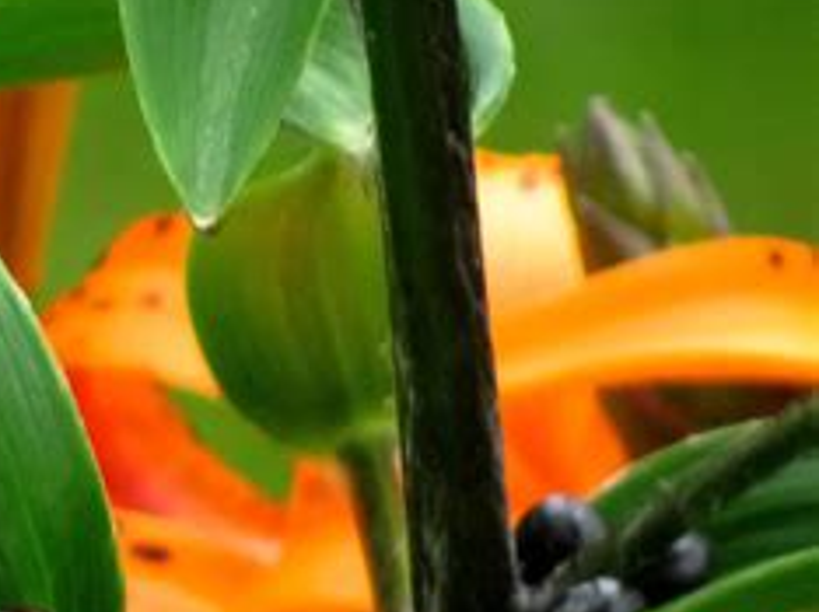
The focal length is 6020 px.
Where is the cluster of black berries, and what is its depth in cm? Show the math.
Location: (600, 589)
Edges: (519, 575), (708, 575)
Apparent size = 708 - 519 = 189 px
Actual size ~ 1.4 cm
Distance = focal length * actual size / apparent size = 6020 * 1.4 / 189 = 44.6 cm
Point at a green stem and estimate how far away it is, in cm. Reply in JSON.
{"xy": [390, 575], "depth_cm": 49.4}
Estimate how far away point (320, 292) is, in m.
0.494
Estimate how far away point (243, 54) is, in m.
0.420
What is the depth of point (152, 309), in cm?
56.9
